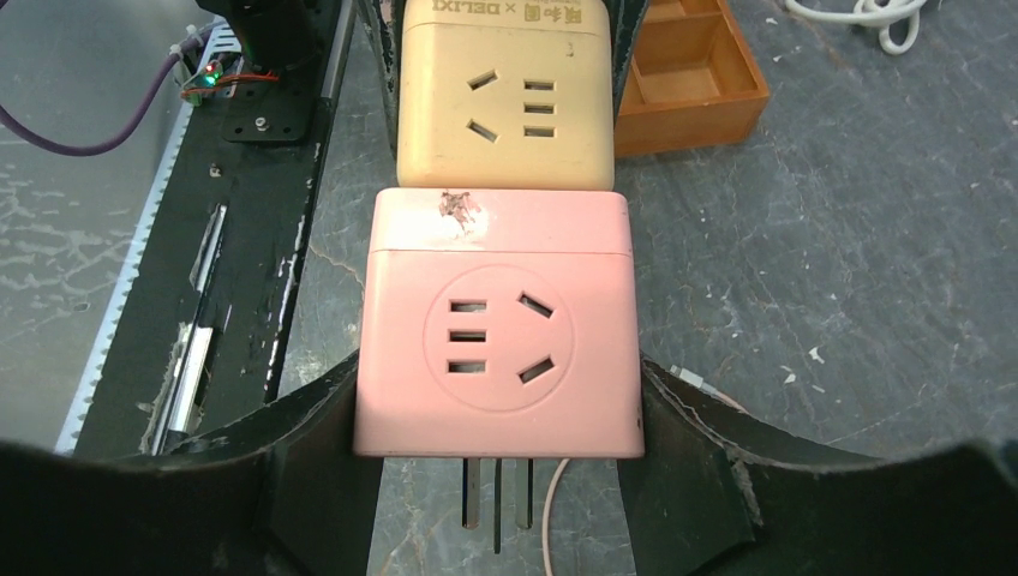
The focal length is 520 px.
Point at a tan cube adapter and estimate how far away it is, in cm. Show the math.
Pixel: (507, 60)
Opposite edges: (400, 95), (611, 95)
Size in the image = 611 - 400 = 211 px
Real size: about 5.4 cm
Distance from the camera = focal length * real size / size in the image = 520 * 5.4 / 211 = 13.3 cm
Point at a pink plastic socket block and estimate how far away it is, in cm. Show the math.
Pixel: (499, 375)
Opposite edges: (364, 322), (635, 325)
Size in the image = sqrt((635 - 364)^2 + (325 - 322)^2) = 271 px
Real size: about 5.6 cm
Distance from the camera = focal length * real size / size in the image = 520 * 5.6 / 271 = 10.7 cm
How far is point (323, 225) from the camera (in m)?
0.388
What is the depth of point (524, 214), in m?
0.115
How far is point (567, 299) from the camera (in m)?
0.109
